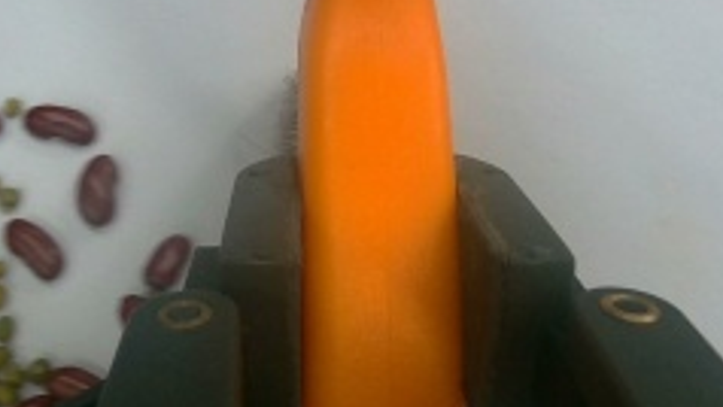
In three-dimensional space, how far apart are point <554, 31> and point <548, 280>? 0.133 meters
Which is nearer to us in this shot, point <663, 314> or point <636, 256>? point <663, 314>
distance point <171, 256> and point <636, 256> 0.120 meters
